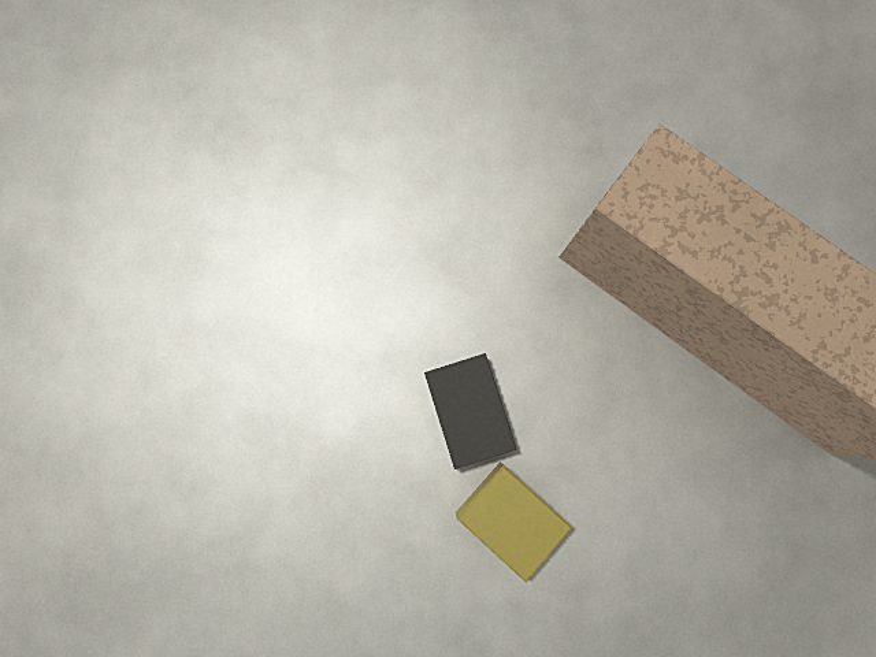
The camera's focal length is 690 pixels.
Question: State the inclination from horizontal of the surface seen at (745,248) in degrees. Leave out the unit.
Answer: 0

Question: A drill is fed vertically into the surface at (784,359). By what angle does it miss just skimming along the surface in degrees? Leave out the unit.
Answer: 0

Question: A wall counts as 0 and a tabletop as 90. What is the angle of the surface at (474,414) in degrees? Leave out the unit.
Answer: 90

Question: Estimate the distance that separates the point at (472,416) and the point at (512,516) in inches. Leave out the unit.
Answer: 2.1

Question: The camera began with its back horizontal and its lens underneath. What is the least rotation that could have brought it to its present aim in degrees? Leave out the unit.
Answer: 7

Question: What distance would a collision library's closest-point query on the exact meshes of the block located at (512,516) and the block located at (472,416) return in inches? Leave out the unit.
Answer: 0.2

